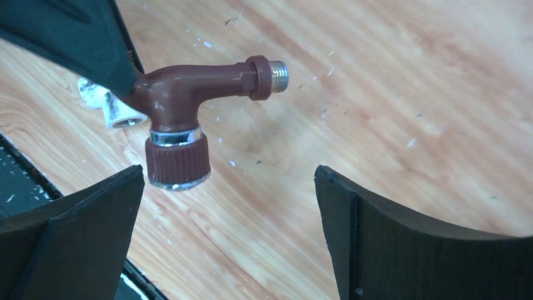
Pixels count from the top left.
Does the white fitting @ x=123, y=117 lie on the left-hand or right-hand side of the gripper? Left
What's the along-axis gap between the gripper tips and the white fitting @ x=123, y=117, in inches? 3.9 in
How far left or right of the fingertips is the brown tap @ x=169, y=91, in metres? 0.027 m left
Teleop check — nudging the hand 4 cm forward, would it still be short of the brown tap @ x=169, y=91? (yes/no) No
